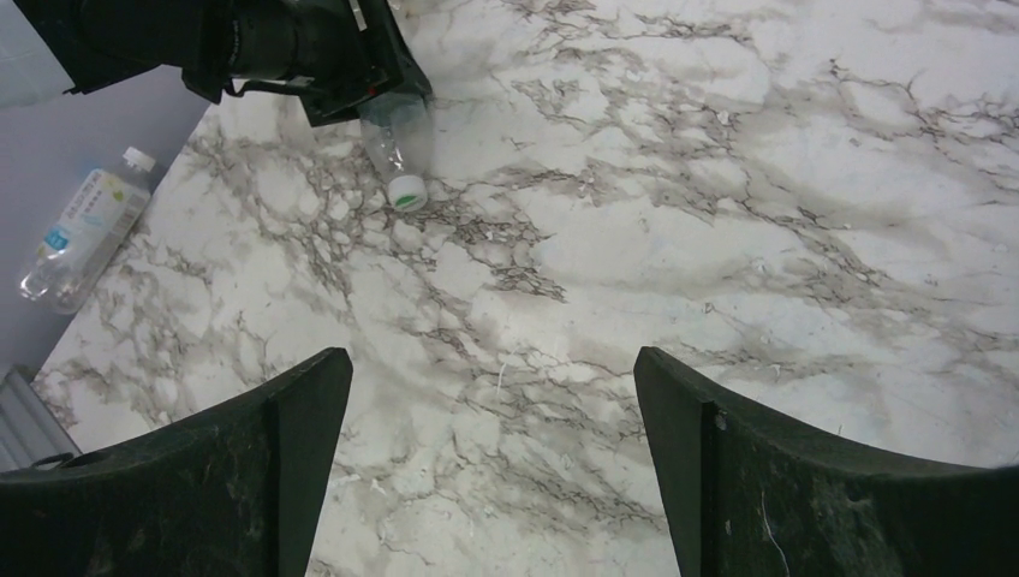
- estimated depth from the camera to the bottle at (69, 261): 58.7 centimetres
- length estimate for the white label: 10.9 centimetres
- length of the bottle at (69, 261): 20.5 centimetres
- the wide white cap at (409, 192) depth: 47.4 centimetres
